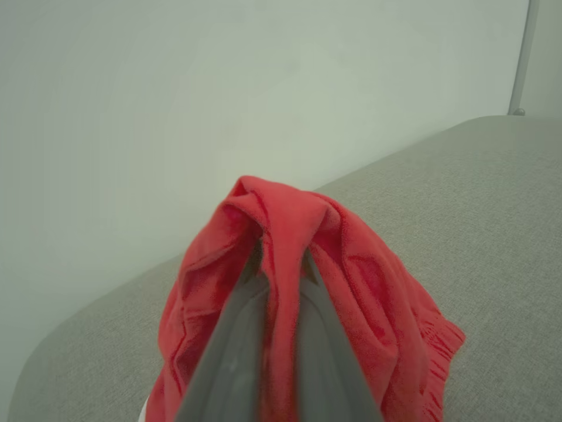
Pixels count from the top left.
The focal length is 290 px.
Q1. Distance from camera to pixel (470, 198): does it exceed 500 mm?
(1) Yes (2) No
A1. (2)

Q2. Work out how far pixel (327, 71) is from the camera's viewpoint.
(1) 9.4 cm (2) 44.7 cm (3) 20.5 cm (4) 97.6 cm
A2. (2)

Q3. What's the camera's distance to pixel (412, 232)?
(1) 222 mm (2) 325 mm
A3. (2)

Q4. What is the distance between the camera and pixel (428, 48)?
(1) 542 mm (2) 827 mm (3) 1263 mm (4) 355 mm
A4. (1)

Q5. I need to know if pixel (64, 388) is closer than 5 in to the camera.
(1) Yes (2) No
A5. (2)

